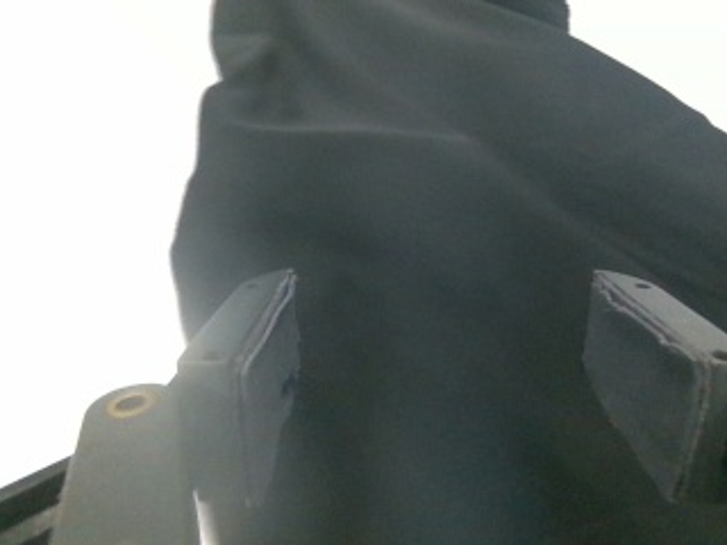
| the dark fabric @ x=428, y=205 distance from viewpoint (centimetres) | 17.4 |
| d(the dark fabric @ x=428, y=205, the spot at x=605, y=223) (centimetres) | 6.5 |
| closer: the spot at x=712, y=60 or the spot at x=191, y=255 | spot at x=191, y=255 |
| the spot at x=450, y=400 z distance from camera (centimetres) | 14.6 |
